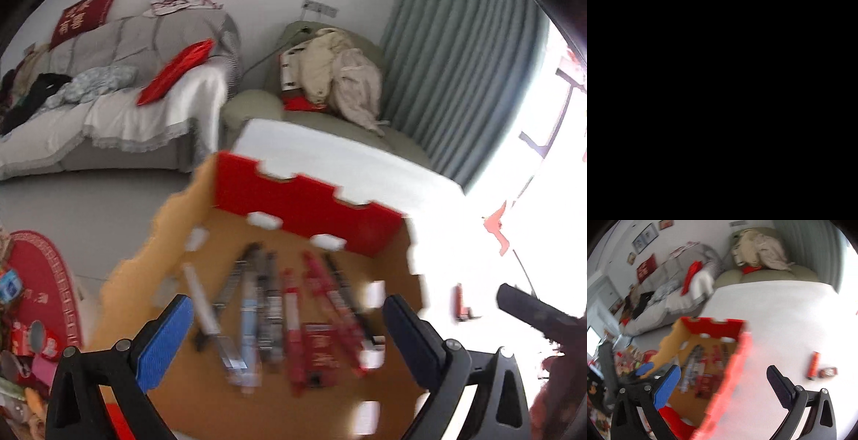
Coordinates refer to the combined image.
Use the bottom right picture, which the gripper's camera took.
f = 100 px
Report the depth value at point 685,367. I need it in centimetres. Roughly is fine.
The depth is 30 cm.
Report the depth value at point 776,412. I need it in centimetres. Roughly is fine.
The depth is 16 cm.
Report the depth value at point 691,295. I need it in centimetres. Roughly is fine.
The depth is 92 cm.
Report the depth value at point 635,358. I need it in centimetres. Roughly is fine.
The depth is 61 cm.
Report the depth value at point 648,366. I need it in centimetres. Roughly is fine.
The depth is 20 cm.
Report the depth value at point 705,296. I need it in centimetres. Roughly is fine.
The depth is 94 cm.
